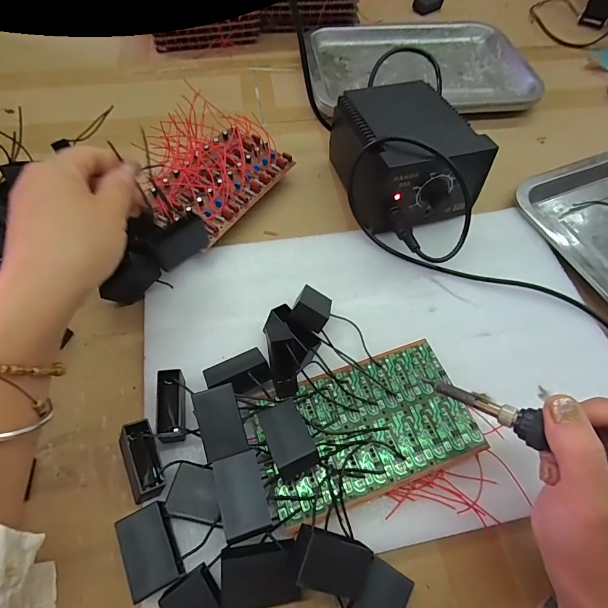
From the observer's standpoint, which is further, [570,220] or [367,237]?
[570,220]

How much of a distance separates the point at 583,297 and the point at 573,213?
0.409 feet

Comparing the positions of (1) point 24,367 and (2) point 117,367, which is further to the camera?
(2) point 117,367

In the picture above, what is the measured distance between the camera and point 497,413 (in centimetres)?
23.2

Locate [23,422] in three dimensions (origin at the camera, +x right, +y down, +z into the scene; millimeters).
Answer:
(-146, 62, 196)

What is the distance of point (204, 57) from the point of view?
579 millimetres

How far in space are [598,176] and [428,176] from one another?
0.937 ft

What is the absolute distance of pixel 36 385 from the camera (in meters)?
0.200

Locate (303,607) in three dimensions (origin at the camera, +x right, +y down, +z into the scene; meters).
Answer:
(-0.001, 0.200, 0.247)

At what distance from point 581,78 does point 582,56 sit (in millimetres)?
54

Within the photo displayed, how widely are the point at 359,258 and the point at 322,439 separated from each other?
0.582ft

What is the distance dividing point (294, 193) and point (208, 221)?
4.63 inches

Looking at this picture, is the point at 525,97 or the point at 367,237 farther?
the point at 525,97

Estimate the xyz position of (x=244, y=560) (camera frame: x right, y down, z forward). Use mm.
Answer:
(-37, 158, 230)

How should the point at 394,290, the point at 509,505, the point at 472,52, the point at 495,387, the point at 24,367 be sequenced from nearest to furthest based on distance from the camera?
the point at 24,367 < the point at 509,505 < the point at 495,387 < the point at 394,290 < the point at 472,52

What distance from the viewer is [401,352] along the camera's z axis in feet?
1.035

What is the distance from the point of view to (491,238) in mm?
415

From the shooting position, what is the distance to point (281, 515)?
0.829 feet

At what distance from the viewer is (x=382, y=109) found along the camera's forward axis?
0.375 m

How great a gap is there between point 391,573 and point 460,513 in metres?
0.065

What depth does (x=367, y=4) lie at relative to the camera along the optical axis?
706 mm

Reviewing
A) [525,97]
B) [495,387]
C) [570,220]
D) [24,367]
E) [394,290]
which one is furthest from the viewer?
[525,97]

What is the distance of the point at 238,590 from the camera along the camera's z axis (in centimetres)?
22.7
